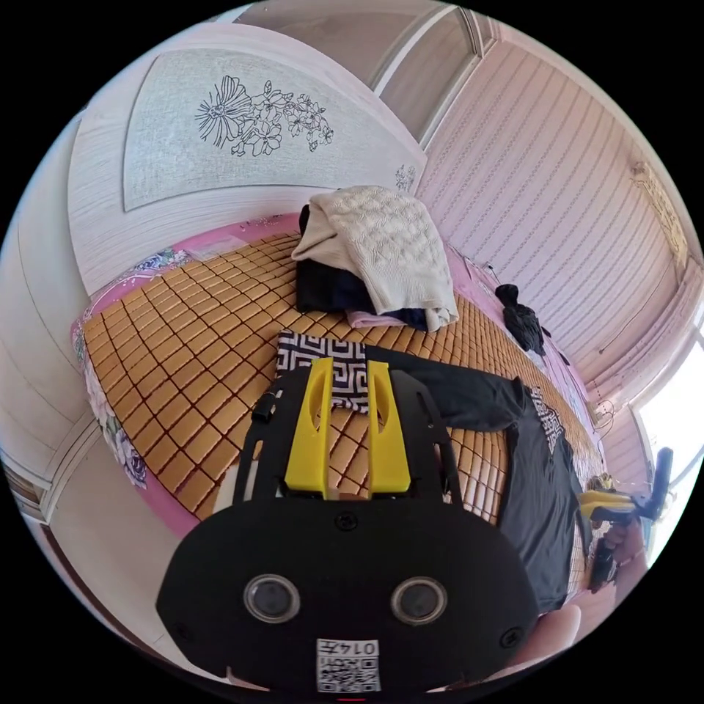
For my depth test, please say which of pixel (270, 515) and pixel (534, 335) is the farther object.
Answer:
pixel (534, 335)
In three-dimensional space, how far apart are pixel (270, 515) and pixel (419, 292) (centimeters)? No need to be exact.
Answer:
32 cm
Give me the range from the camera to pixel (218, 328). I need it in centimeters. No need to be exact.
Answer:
23 cm
